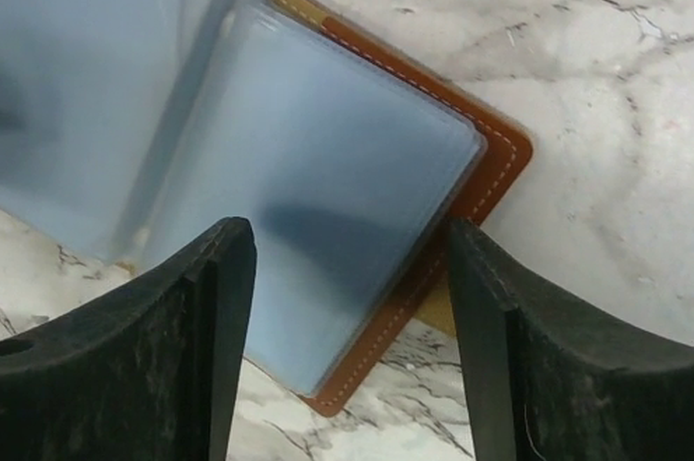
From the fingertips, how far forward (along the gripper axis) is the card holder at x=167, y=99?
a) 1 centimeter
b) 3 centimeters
b
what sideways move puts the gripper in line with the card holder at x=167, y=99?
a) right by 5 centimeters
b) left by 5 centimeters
b
